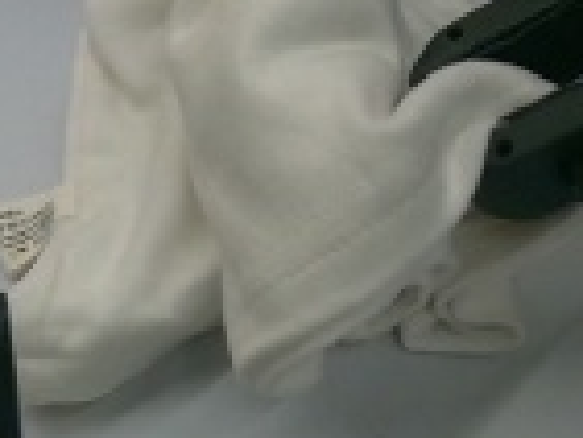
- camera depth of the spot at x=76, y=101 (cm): 23.0
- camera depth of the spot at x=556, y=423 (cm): 18.2
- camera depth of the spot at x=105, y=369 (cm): 17.5
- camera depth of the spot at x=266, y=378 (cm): 15.4
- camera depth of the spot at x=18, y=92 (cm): 25.1
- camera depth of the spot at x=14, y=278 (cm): 20.5
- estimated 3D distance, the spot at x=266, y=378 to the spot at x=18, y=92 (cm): 13.6
